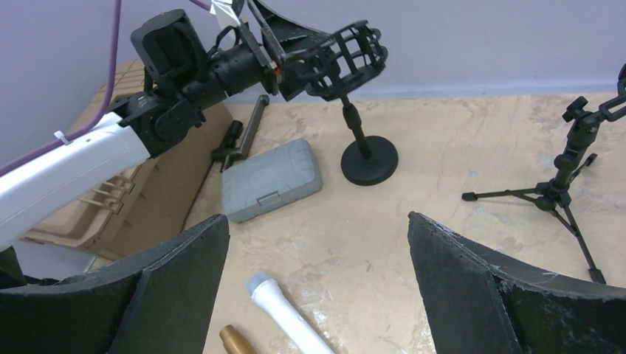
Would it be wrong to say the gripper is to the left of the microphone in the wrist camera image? yes
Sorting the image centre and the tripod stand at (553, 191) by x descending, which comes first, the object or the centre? the object
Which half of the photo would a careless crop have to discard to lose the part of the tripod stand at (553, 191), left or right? right
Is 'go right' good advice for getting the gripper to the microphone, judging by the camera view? no
